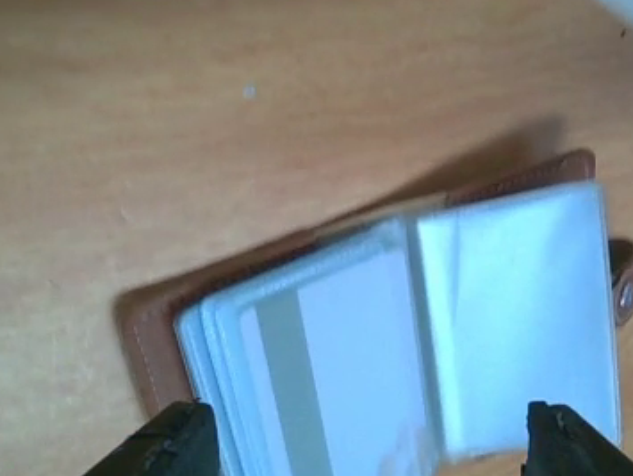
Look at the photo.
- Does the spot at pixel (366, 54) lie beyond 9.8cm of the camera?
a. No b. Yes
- b. Yes
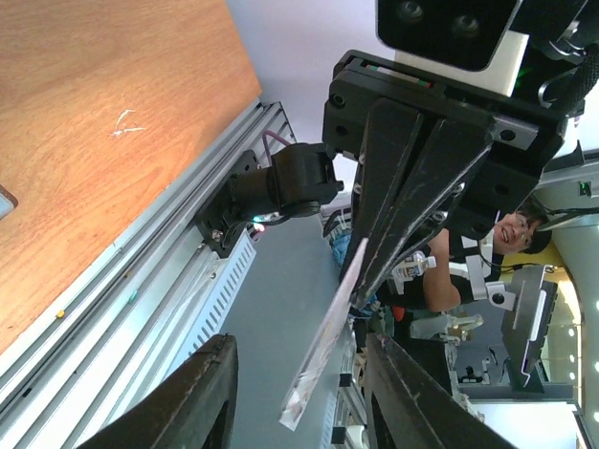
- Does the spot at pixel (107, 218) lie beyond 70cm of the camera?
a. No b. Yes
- a. No
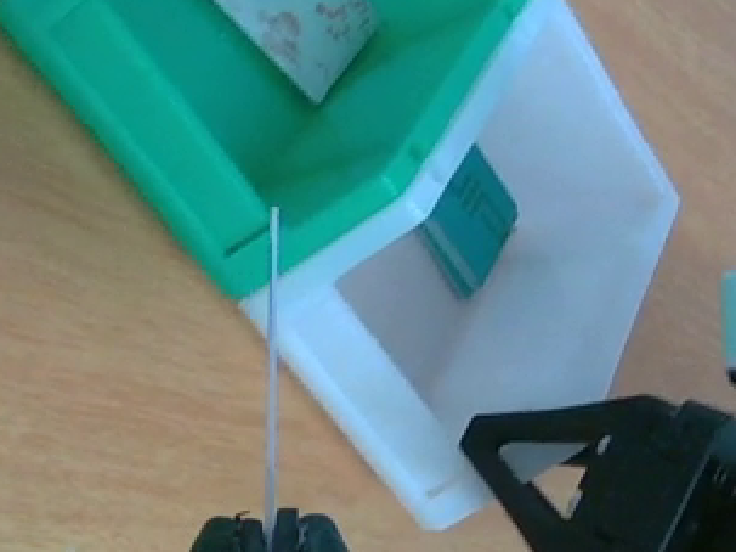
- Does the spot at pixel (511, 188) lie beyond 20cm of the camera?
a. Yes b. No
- a. Yes
